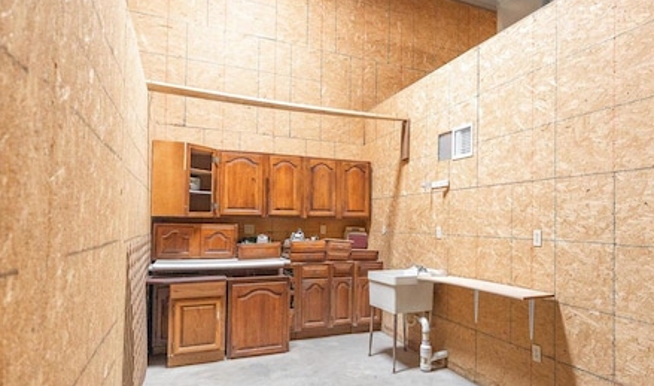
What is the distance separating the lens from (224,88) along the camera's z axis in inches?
207

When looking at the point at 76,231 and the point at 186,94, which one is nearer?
the point at 76,231

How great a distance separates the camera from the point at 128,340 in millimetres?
2539

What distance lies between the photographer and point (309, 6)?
5.67 metres

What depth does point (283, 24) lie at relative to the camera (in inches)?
219

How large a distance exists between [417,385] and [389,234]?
1.97m

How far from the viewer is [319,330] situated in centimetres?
473

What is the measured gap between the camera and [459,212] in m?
3.56

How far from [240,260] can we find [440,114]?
2.53 meters

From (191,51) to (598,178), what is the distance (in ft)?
14.7

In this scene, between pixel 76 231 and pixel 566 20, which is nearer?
pixel 76 231

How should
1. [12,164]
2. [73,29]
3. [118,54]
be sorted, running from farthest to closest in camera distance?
[118,54], [73,29], [12,164]

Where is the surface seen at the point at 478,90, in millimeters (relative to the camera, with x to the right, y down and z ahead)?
(1254, -835, 3390)

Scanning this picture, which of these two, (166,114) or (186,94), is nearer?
(186,94)

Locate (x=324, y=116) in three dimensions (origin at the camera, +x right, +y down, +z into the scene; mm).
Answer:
(-8, -977, 5638)

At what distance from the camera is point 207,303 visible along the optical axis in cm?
392

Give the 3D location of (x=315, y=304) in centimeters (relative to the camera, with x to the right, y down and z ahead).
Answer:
(-12, 127, 468)

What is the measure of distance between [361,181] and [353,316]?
5.51 ft

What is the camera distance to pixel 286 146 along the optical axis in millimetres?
5470

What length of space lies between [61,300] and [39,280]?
198 mm

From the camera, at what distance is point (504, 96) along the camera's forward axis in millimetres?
3099

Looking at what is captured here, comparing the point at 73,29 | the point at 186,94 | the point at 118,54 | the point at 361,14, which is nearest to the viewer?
the point at 73,29

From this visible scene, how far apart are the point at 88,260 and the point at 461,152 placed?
2953 mm
